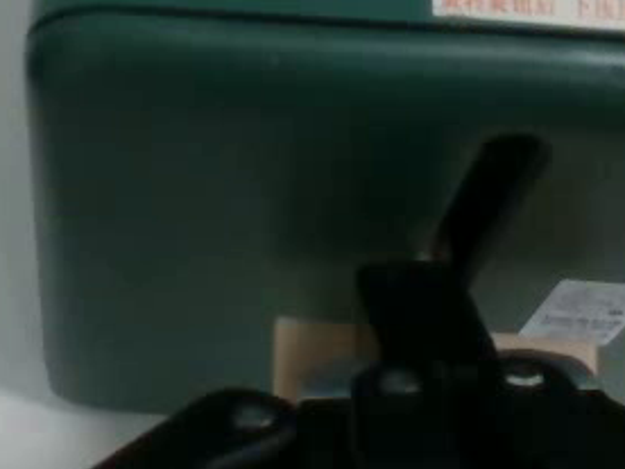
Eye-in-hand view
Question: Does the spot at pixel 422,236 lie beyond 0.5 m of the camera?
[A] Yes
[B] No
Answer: B

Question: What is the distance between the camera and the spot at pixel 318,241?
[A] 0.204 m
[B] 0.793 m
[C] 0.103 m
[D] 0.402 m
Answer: A

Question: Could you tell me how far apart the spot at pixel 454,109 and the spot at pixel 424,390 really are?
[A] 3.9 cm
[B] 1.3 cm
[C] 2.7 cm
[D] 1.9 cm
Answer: A

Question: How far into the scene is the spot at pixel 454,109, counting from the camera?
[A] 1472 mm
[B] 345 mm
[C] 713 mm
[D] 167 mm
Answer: D

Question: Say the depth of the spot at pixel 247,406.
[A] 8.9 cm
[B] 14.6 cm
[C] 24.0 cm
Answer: B

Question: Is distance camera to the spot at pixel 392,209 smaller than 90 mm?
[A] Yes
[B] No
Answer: B

